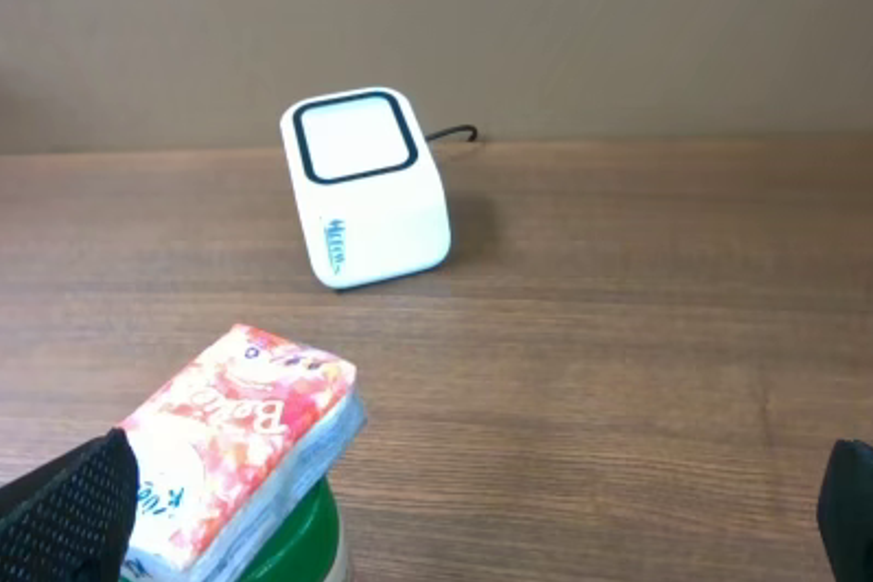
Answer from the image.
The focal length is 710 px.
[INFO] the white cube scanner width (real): 3.4 inches
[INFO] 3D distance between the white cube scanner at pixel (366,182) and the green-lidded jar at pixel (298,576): 10.6 inches
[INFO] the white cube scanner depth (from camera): 17.0 inches
